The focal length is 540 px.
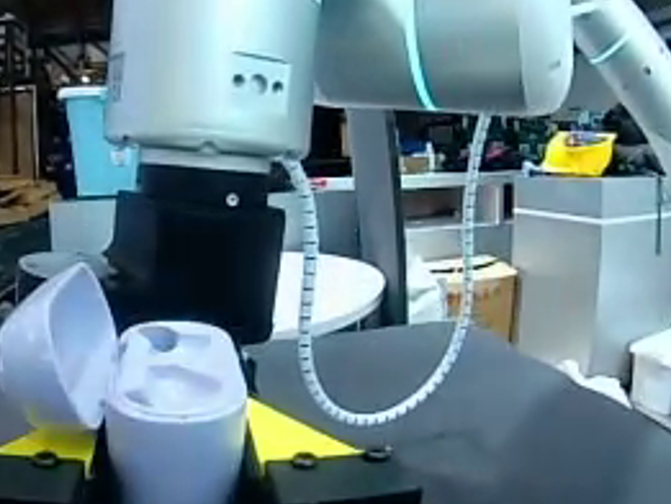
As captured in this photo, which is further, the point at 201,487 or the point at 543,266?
the point at 543,266

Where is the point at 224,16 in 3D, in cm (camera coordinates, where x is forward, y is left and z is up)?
(19.2, 3.9, 9.1)

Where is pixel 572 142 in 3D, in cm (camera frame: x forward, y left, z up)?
(205.7, -99.9, 40.7)

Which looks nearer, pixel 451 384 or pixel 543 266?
pixel 451 384

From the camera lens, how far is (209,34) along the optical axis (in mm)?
192

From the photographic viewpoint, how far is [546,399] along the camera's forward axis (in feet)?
1.579

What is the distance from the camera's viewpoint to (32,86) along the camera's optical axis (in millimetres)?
5144

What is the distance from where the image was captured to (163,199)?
0.706 feet

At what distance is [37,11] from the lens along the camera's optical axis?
516.3 cm

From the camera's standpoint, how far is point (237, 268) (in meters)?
0.227

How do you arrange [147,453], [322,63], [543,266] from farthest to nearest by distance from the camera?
[543,266] > [322,63] > [147,453]

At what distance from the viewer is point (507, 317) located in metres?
2.483

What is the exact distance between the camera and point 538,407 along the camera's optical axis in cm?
46.6

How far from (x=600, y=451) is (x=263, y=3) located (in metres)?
0.395

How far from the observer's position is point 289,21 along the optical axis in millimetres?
207

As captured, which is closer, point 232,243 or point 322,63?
point 232,243

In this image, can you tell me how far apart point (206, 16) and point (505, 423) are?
1.319 feet

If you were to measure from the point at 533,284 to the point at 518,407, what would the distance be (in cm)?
200.9

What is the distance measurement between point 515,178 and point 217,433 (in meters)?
2.482

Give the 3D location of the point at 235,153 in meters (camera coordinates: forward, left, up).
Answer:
(0.212, 0.040, 0.040)

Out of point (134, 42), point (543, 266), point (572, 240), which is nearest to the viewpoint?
point (134, 42)

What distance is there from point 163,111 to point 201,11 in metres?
0.043
